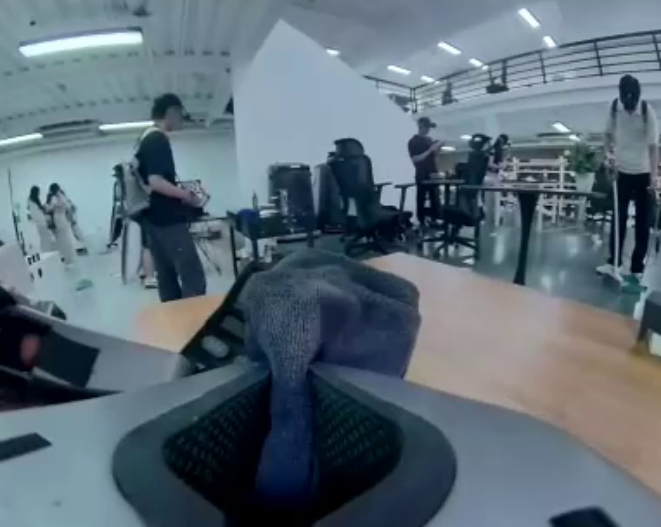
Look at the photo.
**Question:** Depth of the calculator at 220,330 from the viewer in meters? Leave out the unit.
**Answer:** 0.14

**Question:** quick q: the surface at 139,56 under 1 m from the cam?
**Answer:** no

**Question:** In this image, is the surface at 77,372 over 0.04 m away from the camera?
**Answer:** yes

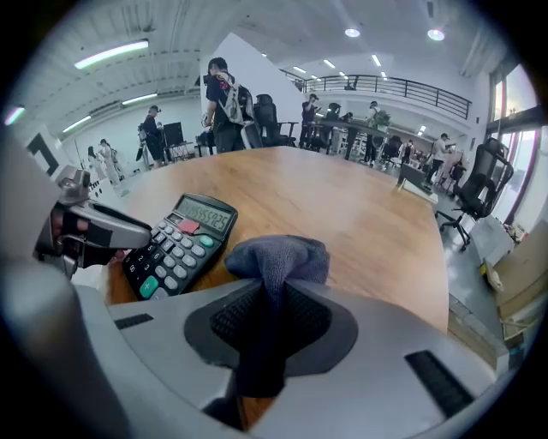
**Question:** Depth of the bunched cloth at 278,258 from the viewer in meters? Leave out the unit.
**Answer:** 0.10

**Question:** quick q: the surface at 224,184 under 0.7 m from the cam?
**Answer:** yes

**Question:** In this image, is the surface at 164,135 over 1.1 m away from the camera?
**Answer:** yes

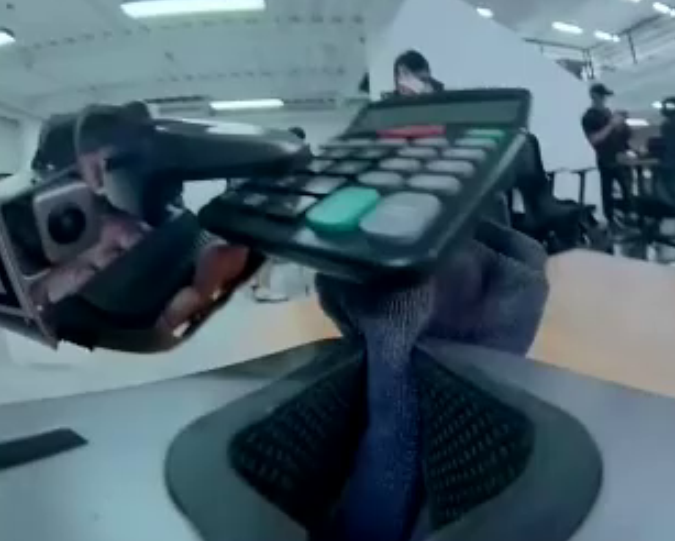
**Question:** Depth of the surface at 269,328 from the viewer in meters? Leave out the unit.
**Answer:** 0.70

**Question:** quick q: the surface at 548,210 under 1 m from the cam?
**Answer:** no

**Question:** In this image, is the surface at 467,225 over 0.2 m away from the camera?
**Answer:** no

